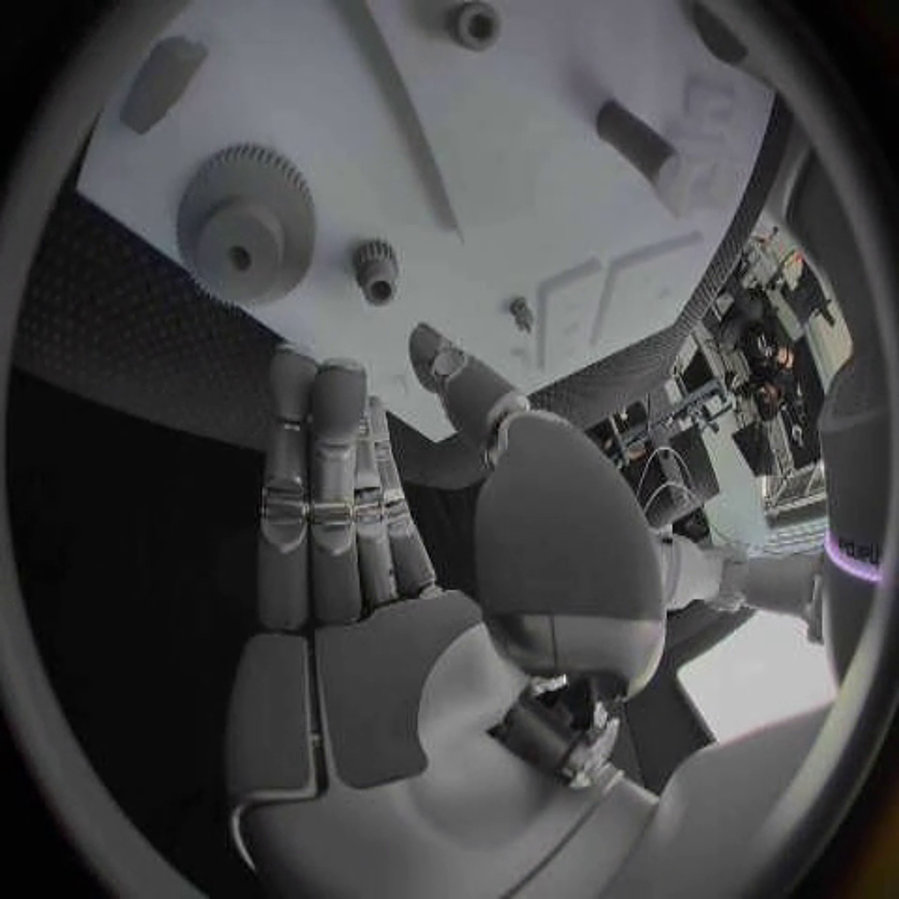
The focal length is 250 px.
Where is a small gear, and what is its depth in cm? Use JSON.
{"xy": [375, 263], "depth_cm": 10.1}
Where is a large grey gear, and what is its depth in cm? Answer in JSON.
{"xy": [248, 214], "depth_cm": 5.7}
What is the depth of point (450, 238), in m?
0.12
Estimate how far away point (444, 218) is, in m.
0.10
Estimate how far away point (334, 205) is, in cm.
8.4
